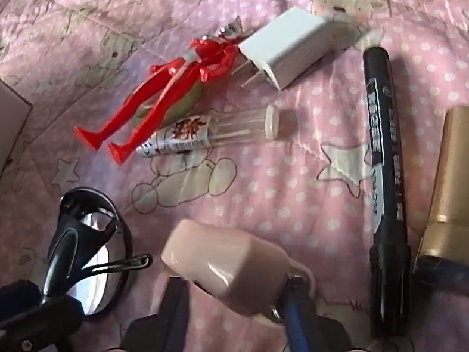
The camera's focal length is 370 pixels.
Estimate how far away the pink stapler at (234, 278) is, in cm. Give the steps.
True size ≈ 2.3 cm
Opposite edges: (221, 302), (258, 237)
Size in pixels = √((258 − 221)² + (302 − 237)²) = 75 px
Distance from the camera = focal length × true size / size in pixels = 370 × 2.3 / 75 = 11.3 cm
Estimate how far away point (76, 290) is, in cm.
17.6
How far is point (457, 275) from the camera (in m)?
0.10
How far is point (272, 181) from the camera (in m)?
0.17
